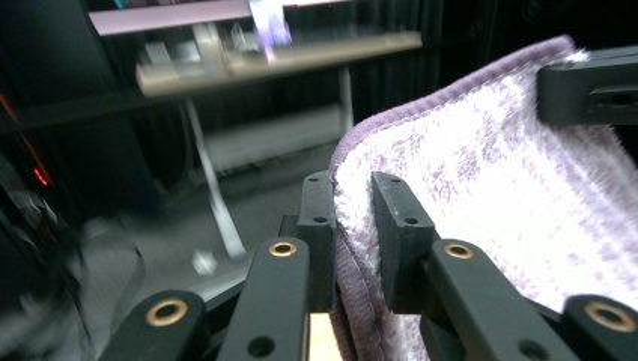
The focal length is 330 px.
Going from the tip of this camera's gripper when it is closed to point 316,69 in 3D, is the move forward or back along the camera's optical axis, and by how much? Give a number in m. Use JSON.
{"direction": "forward", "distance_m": 0.871}

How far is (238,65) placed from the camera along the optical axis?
109.2cm

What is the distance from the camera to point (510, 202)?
0.11 m

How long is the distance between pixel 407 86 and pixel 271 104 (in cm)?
103.7

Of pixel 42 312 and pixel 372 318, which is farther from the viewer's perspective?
pixel 42 312

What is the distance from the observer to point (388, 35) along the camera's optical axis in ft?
4.44

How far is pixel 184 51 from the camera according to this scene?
4.249 feet

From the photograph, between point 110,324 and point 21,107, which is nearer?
point 110,324

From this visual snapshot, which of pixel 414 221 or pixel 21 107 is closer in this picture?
pixel 414 221

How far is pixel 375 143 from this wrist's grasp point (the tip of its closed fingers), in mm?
23

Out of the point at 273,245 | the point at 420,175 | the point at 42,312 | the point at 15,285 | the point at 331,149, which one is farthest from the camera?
the point at 331,149

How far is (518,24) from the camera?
116.0cm

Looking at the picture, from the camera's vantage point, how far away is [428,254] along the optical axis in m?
0.07

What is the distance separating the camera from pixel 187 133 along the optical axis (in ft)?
5.72

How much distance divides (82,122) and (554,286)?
91.5 cm

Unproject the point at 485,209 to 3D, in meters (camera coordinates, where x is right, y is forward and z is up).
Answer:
(0.056, 0.110, -0.010)

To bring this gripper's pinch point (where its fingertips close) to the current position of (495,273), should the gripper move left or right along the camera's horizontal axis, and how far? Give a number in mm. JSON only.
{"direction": "right", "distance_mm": 23}

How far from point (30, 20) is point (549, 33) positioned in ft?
5.88

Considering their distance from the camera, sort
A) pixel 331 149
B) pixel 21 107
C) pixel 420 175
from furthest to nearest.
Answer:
pixel 331 149 > pixel 21 107 > pixel 420 175

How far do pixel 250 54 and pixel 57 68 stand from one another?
2.340ft

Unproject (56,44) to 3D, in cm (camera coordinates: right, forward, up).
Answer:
(-92.1, 113.5, 47.9)

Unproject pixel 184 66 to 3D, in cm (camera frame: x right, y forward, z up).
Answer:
(-46.1, 111.1, 39.0)

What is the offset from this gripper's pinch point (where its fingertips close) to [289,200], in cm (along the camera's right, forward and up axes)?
(-16.3, 158.3, -9.6)

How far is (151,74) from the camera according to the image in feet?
3.47

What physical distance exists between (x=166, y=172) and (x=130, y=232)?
374 mm

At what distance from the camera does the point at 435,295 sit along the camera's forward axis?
0.221 ft

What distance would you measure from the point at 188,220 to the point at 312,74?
1044mm
